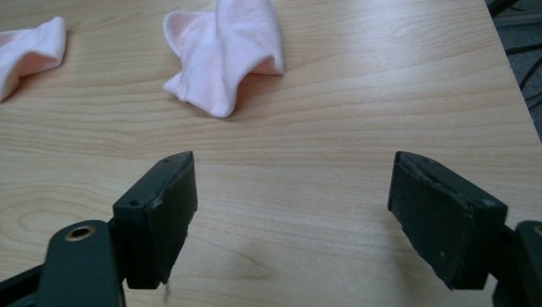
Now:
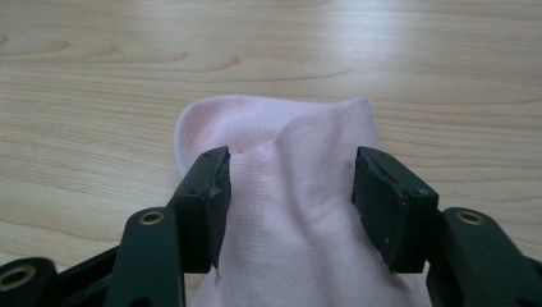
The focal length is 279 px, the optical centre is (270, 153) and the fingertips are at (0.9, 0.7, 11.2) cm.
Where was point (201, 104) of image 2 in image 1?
[179, 14]
